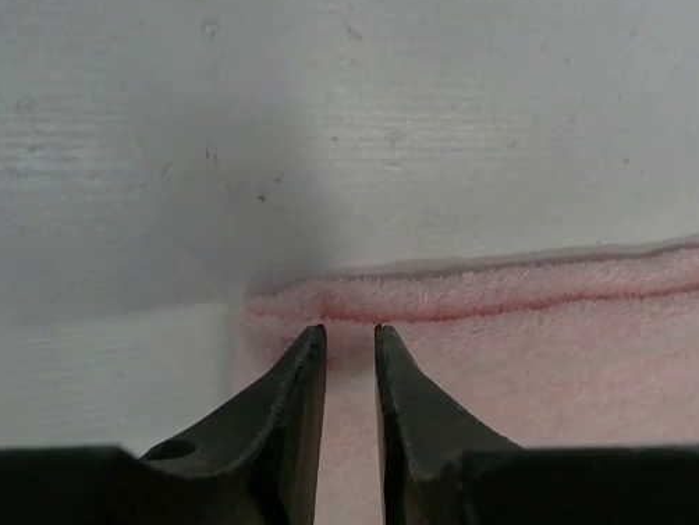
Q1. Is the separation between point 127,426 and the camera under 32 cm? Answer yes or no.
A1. yes

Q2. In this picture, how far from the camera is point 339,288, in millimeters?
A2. 167 mm

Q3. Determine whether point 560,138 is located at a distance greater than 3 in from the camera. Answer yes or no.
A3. yes

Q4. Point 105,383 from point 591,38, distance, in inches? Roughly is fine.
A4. 7 in

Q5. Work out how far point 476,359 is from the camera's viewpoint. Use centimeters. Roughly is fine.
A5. 19 cm

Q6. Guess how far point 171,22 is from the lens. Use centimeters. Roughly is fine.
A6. 12 cm

